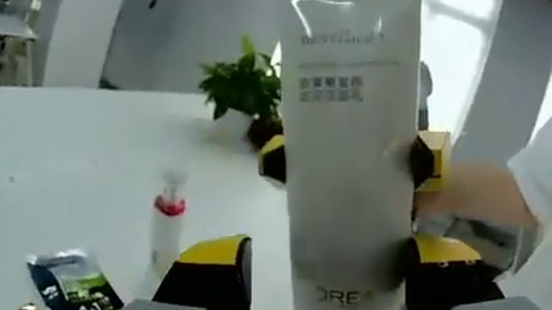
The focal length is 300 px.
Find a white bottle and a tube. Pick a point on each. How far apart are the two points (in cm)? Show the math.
White bottle: at (168, 211), depth ≈ 33.7 cm
Tube: at (351, 35), depth ≈ 9.2 cm
Difference across the image ≈ 26.0 cm
Depth difference = 33.7 − 9.2 = 24.5 cm
Total distance = √(difference across the image² + depth difference²) = √(26.0² + 24.5²) = 35.7 cm
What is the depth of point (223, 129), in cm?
105.7
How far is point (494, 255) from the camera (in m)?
1.847
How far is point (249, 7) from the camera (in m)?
2.514
